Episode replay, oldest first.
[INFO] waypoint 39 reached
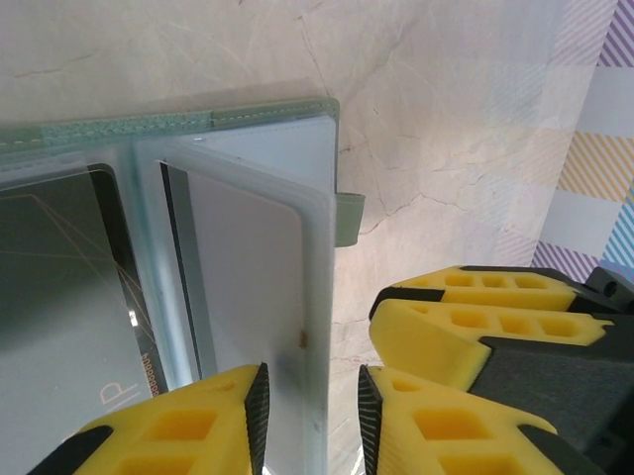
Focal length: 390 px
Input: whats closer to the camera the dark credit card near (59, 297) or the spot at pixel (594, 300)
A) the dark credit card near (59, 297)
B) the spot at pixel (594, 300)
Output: A
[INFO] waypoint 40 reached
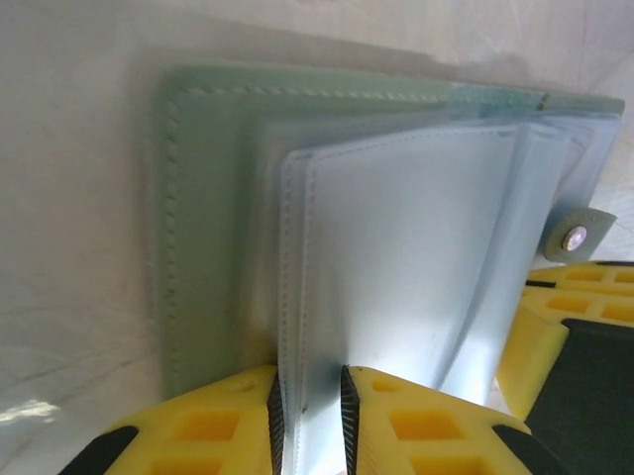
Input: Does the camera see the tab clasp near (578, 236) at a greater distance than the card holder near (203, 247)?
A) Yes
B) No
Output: A
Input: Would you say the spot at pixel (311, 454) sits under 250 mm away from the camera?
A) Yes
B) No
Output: A
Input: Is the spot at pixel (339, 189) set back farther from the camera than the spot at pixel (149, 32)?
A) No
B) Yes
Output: B
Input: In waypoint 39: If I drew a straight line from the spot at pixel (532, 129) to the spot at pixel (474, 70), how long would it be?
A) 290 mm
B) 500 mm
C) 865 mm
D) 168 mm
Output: D
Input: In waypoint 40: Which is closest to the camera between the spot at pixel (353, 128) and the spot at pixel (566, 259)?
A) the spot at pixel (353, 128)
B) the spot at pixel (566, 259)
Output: A
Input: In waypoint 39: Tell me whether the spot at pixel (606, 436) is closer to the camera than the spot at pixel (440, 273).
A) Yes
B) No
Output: A
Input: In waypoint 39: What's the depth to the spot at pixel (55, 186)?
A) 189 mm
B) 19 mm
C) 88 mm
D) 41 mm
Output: C
